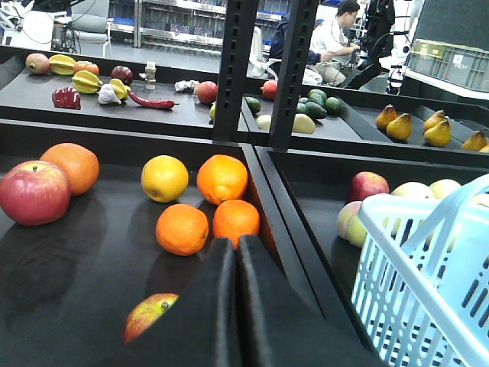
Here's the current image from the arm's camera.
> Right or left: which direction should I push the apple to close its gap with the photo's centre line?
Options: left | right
right
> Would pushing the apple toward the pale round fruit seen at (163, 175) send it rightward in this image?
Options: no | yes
yes
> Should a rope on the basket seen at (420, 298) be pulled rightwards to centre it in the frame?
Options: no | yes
no
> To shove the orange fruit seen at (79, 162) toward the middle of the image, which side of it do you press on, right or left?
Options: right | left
left
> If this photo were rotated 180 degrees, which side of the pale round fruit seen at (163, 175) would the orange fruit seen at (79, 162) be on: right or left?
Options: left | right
right
